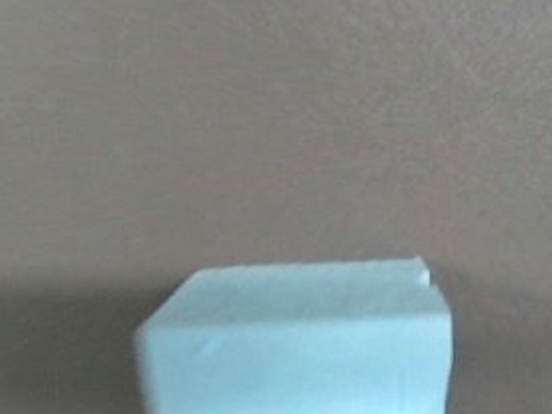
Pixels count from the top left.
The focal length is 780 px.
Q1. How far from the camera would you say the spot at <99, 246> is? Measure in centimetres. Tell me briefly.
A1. About 20.5 cm.

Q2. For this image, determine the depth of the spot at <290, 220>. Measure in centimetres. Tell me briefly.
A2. 20.1 cm.

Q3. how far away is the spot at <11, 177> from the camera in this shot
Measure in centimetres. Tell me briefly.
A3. 20.4 cm.

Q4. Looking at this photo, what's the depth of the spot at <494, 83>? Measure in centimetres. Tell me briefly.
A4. Somewhere near 19.4 cm.

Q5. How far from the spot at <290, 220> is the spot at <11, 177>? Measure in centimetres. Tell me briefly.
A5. Approximately 7.3 cm.

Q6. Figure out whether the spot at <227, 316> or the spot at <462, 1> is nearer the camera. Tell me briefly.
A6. the spot at <227, 316>

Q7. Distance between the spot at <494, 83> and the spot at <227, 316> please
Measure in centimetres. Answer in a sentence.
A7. They're about 9.4 cm apart.

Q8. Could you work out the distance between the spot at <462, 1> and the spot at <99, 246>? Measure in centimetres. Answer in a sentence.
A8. I'd say 11.0 cm.

